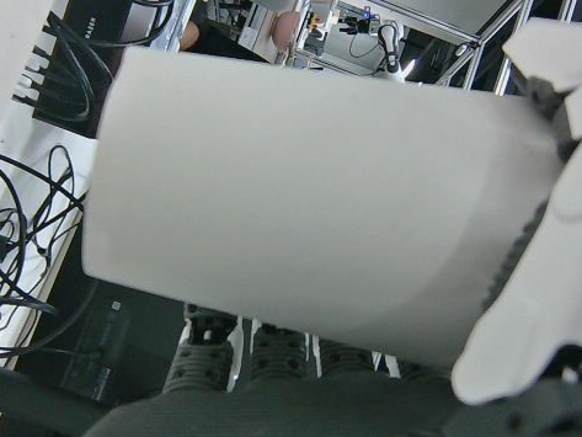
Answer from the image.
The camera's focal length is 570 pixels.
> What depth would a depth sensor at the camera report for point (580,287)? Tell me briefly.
Close to 0.075 m.
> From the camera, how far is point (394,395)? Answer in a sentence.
Point (394,395) sits about 0.096 m away.
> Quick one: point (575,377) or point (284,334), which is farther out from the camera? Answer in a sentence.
Point (284,334) is further.
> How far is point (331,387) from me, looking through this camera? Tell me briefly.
Close to 0.097 m.
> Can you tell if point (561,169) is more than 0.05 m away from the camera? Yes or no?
yes
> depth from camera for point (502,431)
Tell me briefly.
Around 0.075 m.
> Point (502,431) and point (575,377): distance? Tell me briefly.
About 0.012 m apart.
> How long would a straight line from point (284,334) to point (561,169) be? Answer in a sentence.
They're about 0.073 m apart.
